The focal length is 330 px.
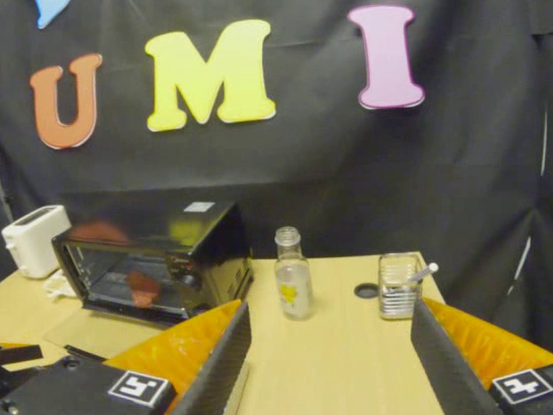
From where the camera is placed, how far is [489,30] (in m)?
0.59

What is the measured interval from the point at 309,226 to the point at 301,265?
12.82 inches

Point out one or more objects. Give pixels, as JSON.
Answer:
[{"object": "oven", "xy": [155, 259]}]

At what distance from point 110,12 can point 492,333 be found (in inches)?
43.26

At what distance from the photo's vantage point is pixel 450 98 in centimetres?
67.9

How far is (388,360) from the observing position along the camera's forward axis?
1.349ft

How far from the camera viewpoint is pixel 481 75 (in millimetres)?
640

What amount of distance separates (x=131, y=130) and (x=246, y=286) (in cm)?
56.7

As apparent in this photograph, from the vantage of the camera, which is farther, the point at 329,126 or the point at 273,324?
the point at 329,126

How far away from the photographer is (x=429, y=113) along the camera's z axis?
2.303 feet

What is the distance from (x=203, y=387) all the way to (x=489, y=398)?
83 millimetres

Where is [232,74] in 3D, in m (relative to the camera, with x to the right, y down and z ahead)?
(-0.120, -0.371, 0.752)

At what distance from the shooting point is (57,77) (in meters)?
0.79

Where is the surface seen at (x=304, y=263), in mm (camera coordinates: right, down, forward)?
(44, 106, 532)

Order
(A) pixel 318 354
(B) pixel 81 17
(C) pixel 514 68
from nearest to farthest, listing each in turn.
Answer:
(A) pixel 318 354 < (C) pixel 514 68 < (B) pixel 81 17

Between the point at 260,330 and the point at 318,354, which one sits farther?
the point at 260,330

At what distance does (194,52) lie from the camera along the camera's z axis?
0.74 m

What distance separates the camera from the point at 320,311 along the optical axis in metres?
0.56
